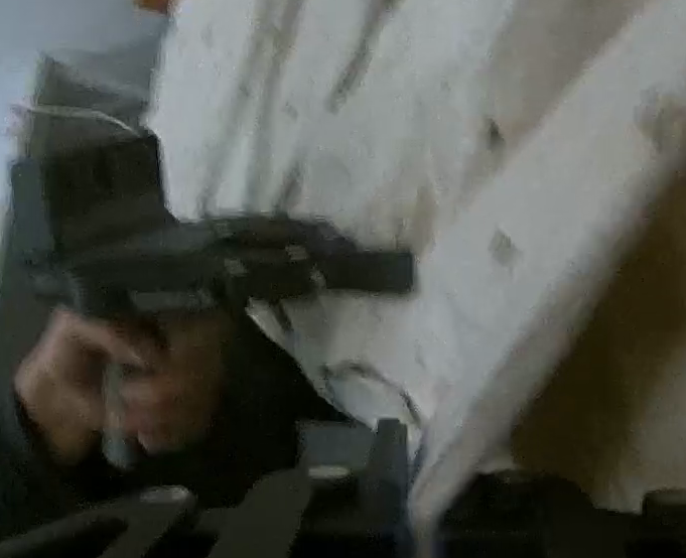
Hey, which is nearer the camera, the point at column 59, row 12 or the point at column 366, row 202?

The point at column 366, row 202.

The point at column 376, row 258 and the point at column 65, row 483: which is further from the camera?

The point at column 65, row 483.

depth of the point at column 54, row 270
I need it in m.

0.346 metres.

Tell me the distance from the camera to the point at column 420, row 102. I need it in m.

0.318 metres.

